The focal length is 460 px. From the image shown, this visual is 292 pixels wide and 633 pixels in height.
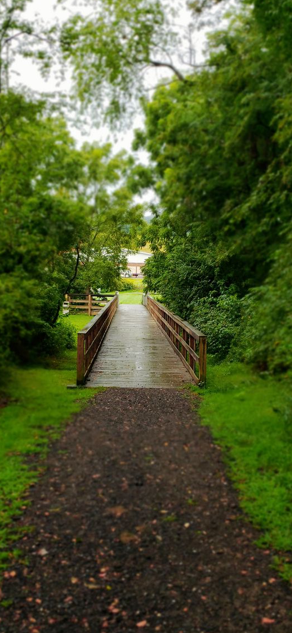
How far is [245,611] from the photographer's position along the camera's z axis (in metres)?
2.81

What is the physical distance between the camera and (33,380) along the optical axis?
743 centimetres

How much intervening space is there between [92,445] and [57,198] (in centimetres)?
292

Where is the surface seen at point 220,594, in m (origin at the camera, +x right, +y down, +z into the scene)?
(0.47, 1.77, 2.94)

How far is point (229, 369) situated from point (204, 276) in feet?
15.3

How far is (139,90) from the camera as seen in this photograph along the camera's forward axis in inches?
254

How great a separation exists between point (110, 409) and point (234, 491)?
9.02 ft

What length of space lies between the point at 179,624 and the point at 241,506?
1441mm

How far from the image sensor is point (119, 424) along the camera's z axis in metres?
6.01

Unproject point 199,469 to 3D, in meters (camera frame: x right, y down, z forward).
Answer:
(0.54, 1.56, 4.72)

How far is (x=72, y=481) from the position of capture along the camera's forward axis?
4.37m

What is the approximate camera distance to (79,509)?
3898 mm

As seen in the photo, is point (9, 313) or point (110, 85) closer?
point (9, 313)

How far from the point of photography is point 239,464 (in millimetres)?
4787

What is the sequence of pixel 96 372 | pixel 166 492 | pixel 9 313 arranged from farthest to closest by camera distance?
pixel 96 372 > pixel 9 313 > pixel 166 492

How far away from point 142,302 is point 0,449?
3165 cm

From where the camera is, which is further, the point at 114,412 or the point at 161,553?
the point at 114,412

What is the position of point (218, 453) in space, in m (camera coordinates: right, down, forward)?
(0.80, 1.52, 5.11)

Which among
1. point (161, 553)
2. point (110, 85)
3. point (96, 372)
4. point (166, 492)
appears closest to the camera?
point (161, 553)

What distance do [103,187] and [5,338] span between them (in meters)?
2.30

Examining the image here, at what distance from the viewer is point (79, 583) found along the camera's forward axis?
3.01 metres

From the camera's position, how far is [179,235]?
43.6 ft

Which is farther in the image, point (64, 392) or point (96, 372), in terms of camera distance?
point (96, 372)
